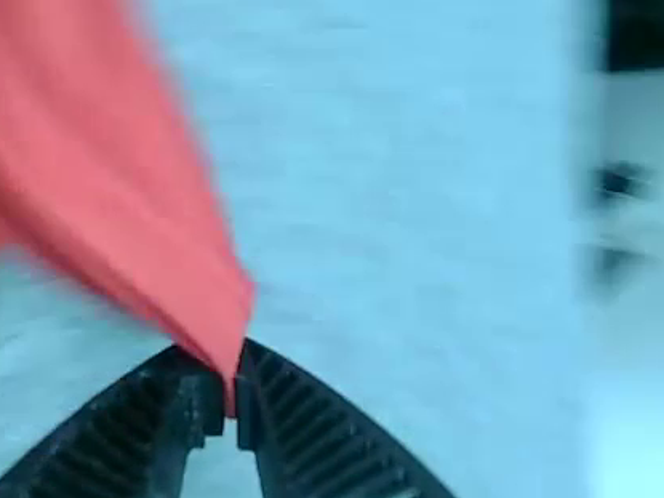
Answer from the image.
From the camera's viewpoint, the farther of the point at [423, 119] and the point at [503, 287] is the point at [503, 287].
The point at [152, 37] and the point at [277, 64] are 2.3 inches apart.
The point at [125, 477] appears at a camera distance of 3.8 inches.
